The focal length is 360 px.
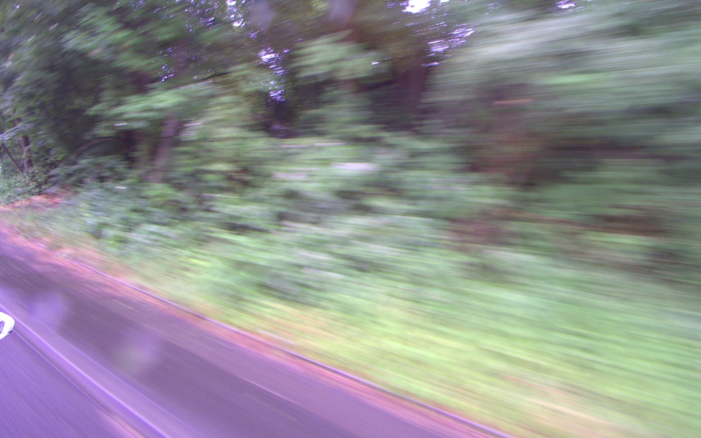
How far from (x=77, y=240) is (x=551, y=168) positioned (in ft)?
26.8

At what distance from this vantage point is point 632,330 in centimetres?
283

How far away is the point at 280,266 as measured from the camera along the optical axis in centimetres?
416

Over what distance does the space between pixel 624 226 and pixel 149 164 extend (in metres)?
9.06

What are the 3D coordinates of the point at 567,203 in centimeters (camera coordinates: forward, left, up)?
(456, -272, 31)

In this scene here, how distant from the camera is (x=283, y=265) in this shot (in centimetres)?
430

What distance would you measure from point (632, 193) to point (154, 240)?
7.27 m

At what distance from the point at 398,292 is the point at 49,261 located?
251 inches

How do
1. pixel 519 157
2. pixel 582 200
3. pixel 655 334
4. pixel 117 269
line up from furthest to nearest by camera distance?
1. pixel 117 269
2. pixel 519 157
3. pixel 582 200
4. pixel 655 334

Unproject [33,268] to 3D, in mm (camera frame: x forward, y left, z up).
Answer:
(5922, 5246, -634)

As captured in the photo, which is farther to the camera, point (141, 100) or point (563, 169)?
point (141, 100)

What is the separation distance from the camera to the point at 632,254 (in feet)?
13.1

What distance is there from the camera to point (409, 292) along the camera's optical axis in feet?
15.3

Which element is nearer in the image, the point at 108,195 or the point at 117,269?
the point at 117,269

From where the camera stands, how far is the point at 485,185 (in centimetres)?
502

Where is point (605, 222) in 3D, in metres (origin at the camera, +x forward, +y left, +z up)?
(4.55, -3.20, 0.08)

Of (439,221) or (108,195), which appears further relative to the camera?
(108,195)

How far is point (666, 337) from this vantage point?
3.04 metres

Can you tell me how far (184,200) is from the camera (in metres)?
6.88

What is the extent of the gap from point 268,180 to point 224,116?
1259mm

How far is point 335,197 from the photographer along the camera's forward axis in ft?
16.5

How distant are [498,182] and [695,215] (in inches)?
89.2

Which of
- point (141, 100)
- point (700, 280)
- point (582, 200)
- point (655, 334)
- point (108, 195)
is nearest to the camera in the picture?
point (655, 334)
